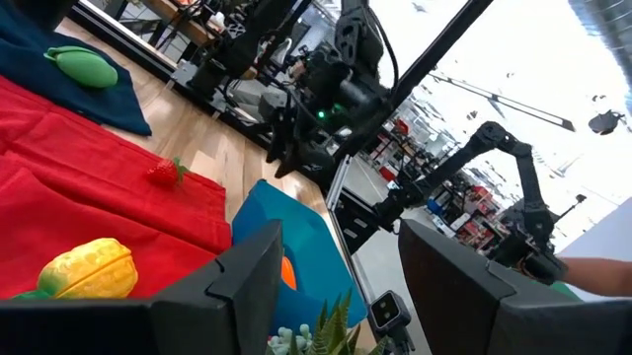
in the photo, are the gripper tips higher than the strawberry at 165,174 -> no
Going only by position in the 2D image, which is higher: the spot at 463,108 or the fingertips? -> the spot at 463,108
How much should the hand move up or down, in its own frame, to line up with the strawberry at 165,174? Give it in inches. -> 2.7 in down
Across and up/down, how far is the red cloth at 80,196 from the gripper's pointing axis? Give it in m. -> 0.224 m left, 0.056 m down
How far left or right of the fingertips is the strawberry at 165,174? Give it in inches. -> 7.7 in left
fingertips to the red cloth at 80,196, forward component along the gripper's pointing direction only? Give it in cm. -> 16.6 cm
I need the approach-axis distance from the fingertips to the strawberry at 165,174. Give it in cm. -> 26.8 cm
